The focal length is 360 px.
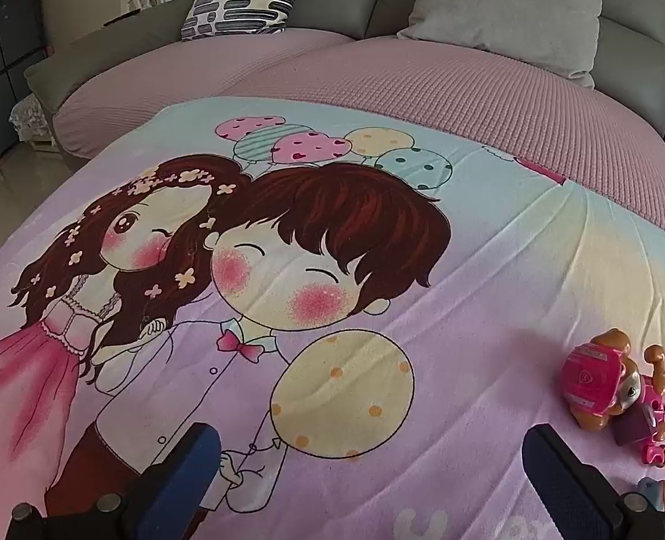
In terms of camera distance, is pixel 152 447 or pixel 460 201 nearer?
pixel 152 447

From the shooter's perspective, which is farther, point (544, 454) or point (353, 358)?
point (353, 358)

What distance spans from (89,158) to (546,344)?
102.5 cm

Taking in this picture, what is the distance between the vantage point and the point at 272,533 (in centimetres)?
11.0

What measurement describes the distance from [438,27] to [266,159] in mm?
563

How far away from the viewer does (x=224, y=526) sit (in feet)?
0.368

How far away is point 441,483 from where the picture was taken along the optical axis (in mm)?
120

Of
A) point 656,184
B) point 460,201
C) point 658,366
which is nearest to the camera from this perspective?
point 658,366

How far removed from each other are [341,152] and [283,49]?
53.9cm

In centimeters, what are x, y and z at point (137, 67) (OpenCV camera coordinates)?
(-52.3, -55.7, 73.4)

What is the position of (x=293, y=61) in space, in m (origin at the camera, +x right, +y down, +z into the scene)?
(-0.071, -0.348, 0.517)

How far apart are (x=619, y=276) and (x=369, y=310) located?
0.175 meters

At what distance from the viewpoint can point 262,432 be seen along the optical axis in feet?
0.465

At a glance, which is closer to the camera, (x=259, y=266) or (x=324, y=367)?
(x=324, y=367)

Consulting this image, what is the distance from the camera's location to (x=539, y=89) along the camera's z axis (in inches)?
16.94

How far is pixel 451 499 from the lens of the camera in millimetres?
116

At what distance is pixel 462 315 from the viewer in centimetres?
17.1

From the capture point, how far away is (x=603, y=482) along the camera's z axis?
0.189ft

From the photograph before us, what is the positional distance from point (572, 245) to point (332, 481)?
20.8 cm

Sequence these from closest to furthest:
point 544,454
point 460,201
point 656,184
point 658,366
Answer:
point 544,454 < point 658,366 < point 460,201 < point 656,184

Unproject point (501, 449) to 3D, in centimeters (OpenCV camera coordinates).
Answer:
(7.3, 7.6, 12.7)

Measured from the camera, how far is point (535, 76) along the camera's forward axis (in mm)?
477

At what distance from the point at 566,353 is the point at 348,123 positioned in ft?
0.872
